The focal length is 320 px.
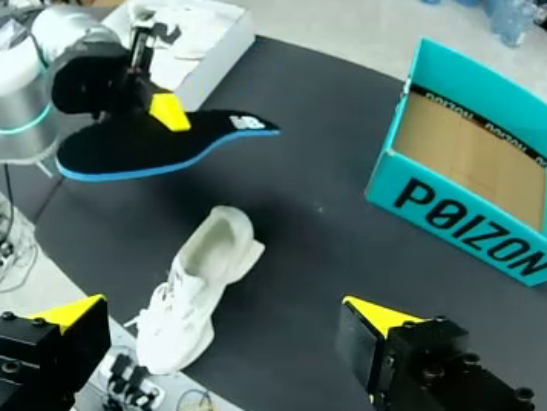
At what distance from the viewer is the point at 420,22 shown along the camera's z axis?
1826mm

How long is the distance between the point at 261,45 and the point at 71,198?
0.564 m

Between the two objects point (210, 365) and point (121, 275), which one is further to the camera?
point (121, 275)

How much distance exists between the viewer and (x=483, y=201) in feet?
1.240

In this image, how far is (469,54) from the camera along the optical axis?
170.1cm

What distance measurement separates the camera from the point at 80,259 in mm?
544

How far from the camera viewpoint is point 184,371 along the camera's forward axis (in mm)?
470

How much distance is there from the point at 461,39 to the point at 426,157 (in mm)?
1883

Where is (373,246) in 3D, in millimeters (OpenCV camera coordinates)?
(169, 69, 529)

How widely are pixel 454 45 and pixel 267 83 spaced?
5.982 ft

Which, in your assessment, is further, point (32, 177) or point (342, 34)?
point (342, 34)

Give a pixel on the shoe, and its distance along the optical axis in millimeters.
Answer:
[190, 281], 383 millimeters

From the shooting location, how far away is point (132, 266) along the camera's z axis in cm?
53.7

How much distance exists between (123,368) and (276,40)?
3.937ft

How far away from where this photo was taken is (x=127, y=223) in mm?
567

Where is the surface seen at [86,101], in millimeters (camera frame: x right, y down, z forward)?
(-196, -110, 291)

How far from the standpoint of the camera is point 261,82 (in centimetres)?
66.8

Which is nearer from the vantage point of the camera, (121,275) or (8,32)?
(121,275)
